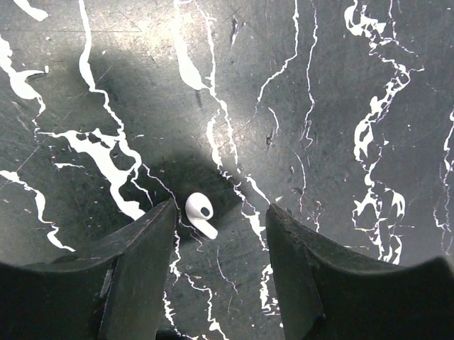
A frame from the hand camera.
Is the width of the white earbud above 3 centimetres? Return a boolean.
False
